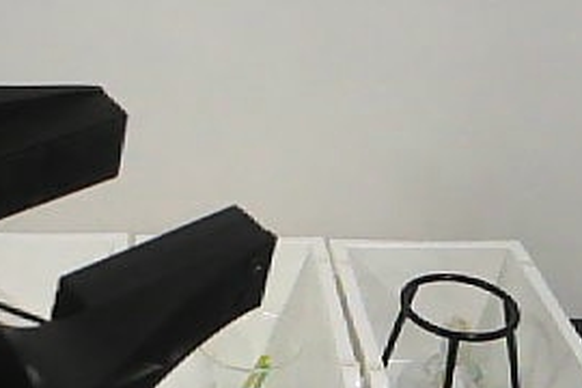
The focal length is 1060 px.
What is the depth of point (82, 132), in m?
0.241
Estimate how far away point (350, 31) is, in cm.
85.0
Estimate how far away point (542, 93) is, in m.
0.876
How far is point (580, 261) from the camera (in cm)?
94.1
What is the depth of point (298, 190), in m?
0.907
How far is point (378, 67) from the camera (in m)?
0.860
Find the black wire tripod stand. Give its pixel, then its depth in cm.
(404, 298), 85.8 cm
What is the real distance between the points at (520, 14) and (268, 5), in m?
0.202
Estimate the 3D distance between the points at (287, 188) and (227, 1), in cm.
17.2
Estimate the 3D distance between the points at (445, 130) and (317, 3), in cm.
15.4
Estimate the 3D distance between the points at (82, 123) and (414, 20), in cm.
65.0
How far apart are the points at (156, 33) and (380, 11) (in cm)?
17.9
